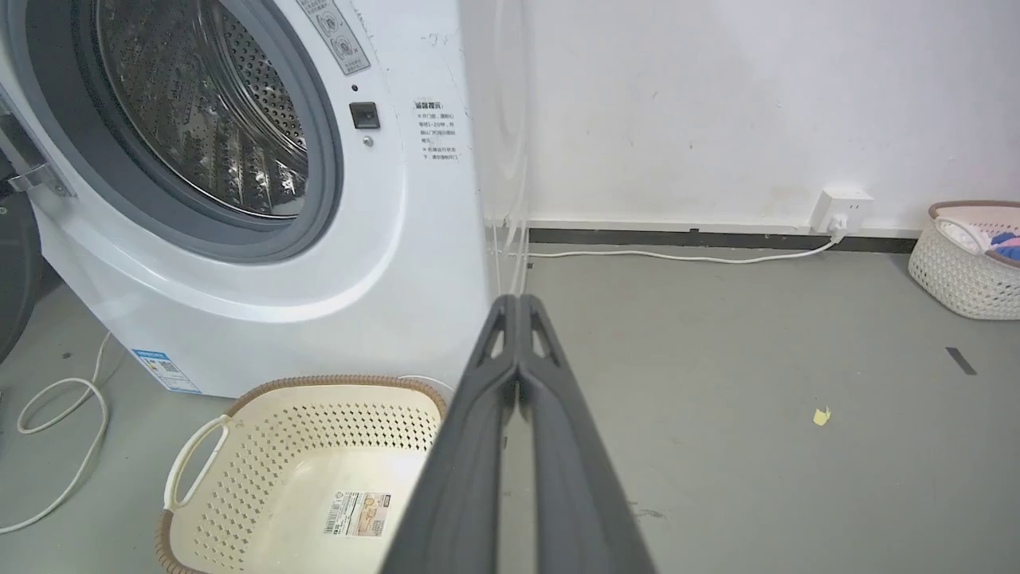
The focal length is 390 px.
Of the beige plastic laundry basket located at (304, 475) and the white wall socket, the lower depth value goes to the beige plastic laundry basket.
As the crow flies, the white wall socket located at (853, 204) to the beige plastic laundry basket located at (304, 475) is 46.0 inches.
